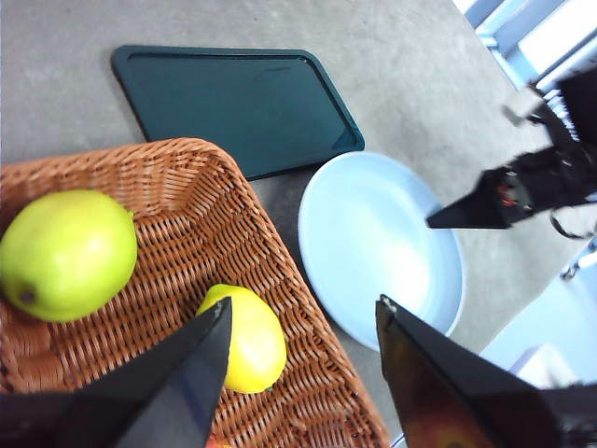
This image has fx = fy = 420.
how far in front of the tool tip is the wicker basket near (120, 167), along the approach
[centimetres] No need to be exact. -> 18
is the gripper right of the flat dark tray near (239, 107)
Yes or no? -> yes
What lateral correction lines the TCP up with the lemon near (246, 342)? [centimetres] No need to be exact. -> 4 left
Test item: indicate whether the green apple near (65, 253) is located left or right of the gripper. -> left
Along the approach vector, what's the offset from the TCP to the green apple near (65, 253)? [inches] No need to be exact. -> 4
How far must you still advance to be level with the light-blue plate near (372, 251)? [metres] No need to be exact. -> 0.32
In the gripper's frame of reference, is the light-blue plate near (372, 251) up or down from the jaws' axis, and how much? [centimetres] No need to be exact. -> 12 down
